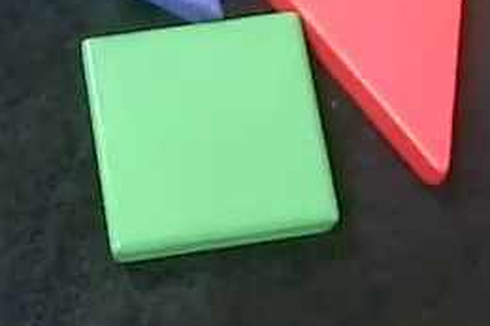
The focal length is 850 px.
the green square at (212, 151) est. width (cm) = 3
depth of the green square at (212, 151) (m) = 0.13
